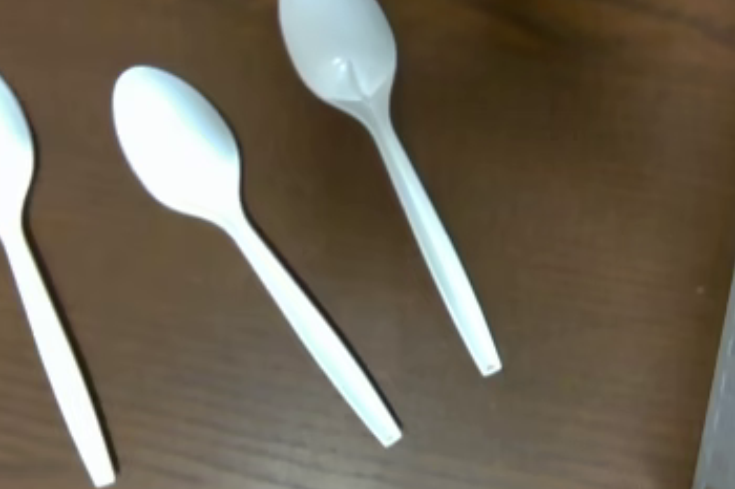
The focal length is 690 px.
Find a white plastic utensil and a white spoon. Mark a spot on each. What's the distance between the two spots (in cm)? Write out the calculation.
White plastic utensil: at (330, 15), depth ≈ 24.7 cm
White spoon: at (181, 152), depth ≈ 24.9 cm
Offset across the image ≈ 7.4 cm
Depth offset = 24.9 − 24.7 = 0.2 cm
Straight-line distance = √(offset across the image² + depth offset²) = √(7.4² + 0.2²) = 7.4 cm
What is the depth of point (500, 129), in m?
0.252
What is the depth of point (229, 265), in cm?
25.4
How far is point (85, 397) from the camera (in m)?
0.256
